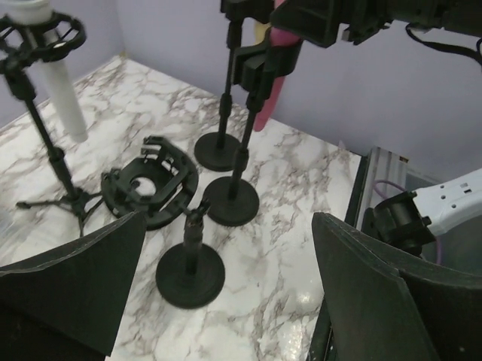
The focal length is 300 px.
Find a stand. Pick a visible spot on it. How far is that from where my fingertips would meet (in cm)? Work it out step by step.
Where the fingertips would meet: pixel (230, 221), depth ≈ 14.9 cm
Stand: pixel (190, 274), depth ≈ 45.6 cm
Ahead = object depth − fingertip depth = 45.6 − 14.9 = 30.7 cm
Right of the fingertips ≈ -7.6 cm
Down from the fingertips ≈ 12.1 cm
Total distance = √(ahead² + right² + down²) = √(30.7² + (-7.6)² + 12.1²) = 33.9 cm
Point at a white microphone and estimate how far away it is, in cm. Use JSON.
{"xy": [24, 11], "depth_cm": 30.3}
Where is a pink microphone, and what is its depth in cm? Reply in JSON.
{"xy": [280, 37], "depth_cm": 32.0}
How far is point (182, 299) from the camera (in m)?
0.441
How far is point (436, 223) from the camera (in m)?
0.415
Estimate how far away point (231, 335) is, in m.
0.431
